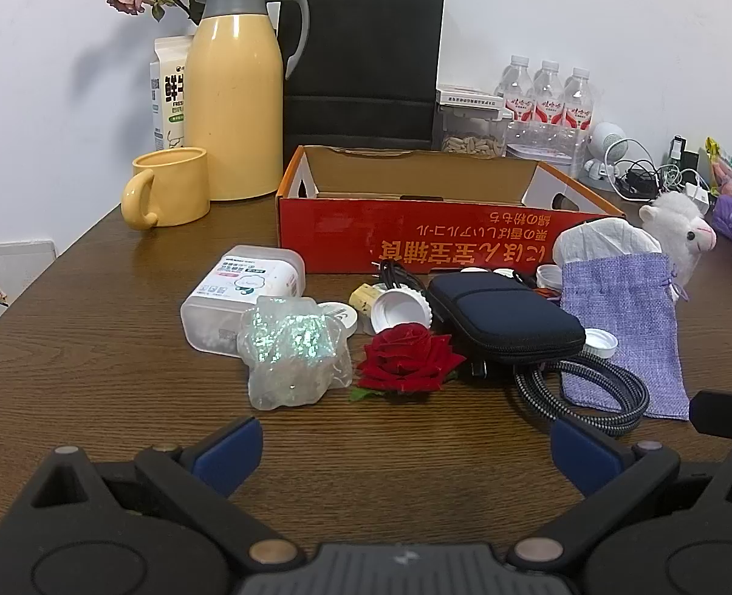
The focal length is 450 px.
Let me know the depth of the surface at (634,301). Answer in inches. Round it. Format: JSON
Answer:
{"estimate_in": 12}
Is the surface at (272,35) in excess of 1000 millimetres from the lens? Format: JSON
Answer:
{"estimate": false}
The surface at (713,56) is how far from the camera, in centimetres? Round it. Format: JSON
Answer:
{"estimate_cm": 68}
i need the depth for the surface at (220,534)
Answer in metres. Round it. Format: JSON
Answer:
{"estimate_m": 0.06}
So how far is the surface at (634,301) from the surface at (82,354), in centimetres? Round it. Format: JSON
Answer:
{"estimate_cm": 42}
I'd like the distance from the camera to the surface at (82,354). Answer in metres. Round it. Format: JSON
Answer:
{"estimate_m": 0.29}
